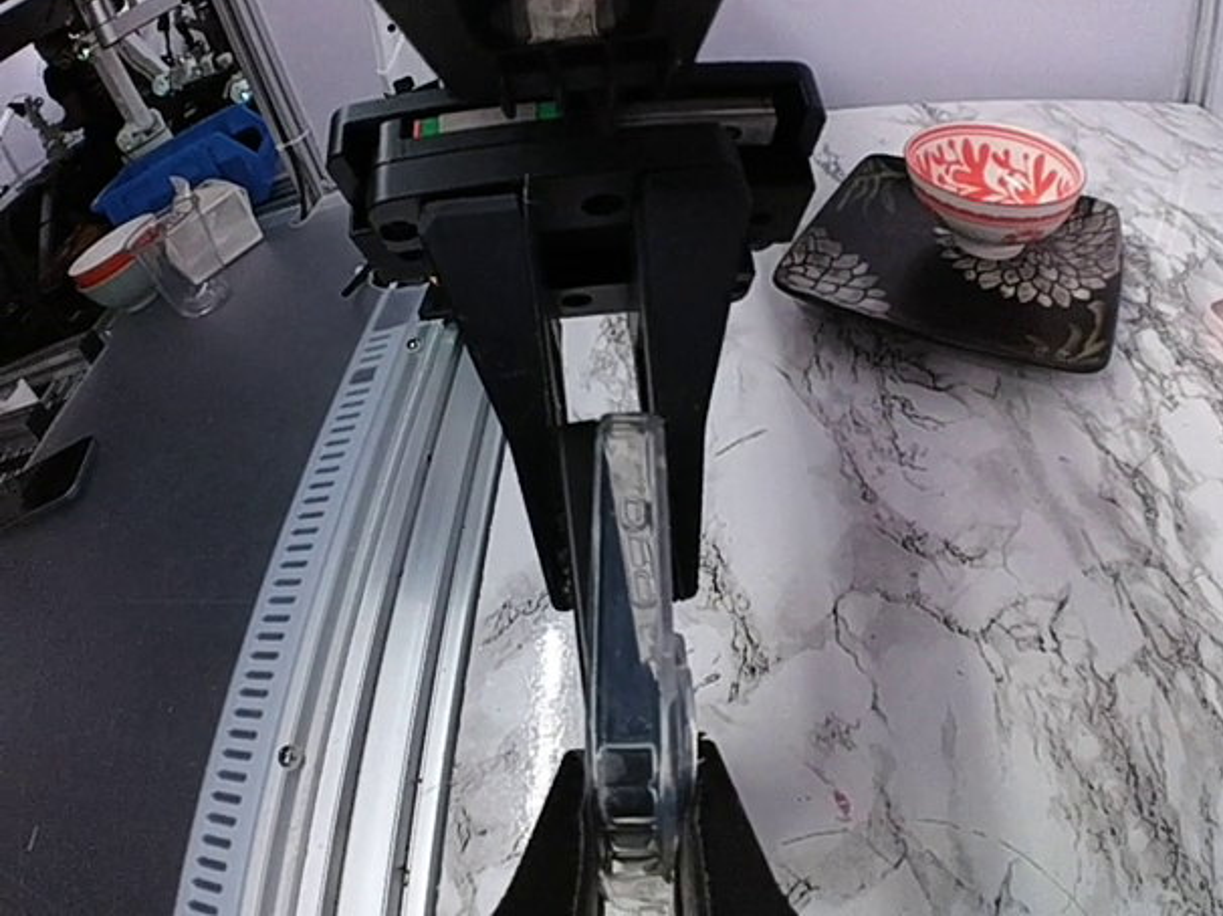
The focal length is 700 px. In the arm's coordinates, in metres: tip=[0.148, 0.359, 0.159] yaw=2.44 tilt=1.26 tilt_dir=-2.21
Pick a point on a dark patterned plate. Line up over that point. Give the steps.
Dark patterned plate: at (949, 281)
Where the gripper would land: (637, 779)
Error right in the picture: about 0.168 m
Error up in the picture: about 0.299 m
Picture right, in the arm's axes = (cos(yaw), sin(yaw)) = (cos(2.44), sin(2.44)) = (-0.764, 0.645)
Picture up, in the arm's axes = (-sin(yaw), cos(yaw)) = (-0.645, -0.764)
Move = error right * picture right + error up * picture up = 0.168 * (-0.764, 0.645) + 0.299 * (-0.645, -0.764) = (-0.321, -0.120) m
Goal = tip + move = (0.148, 0.359) + (-0.321, -0.120) = (-0.173, 0.239) m
Distance to move = sqrt((-0.321)^2 + (-0.120)^2) = 0.343 m
Already lined up (within 0.02 m)? 0.343 >= 0.02, so no
